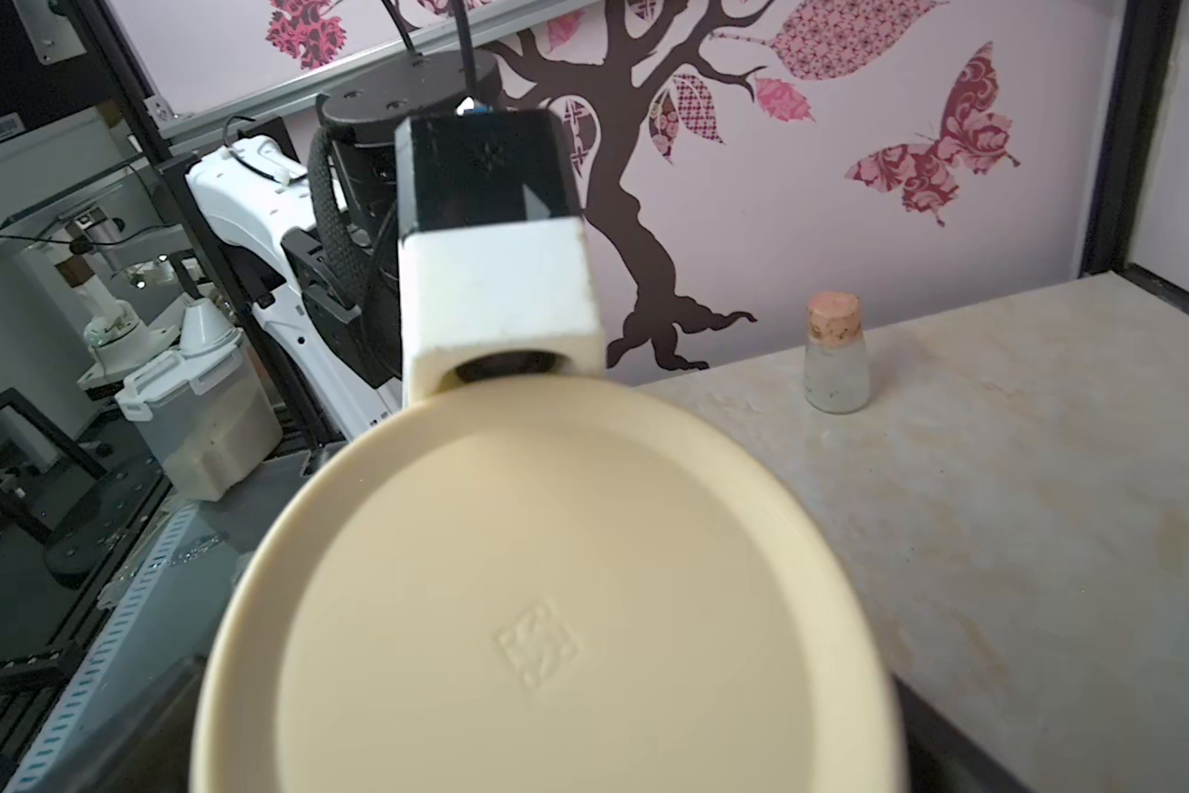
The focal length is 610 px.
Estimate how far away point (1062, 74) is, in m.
0.65
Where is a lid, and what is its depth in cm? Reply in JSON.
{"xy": [545, 684], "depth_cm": 6.9}
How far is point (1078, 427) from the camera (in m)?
0.56
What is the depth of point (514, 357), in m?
0.10
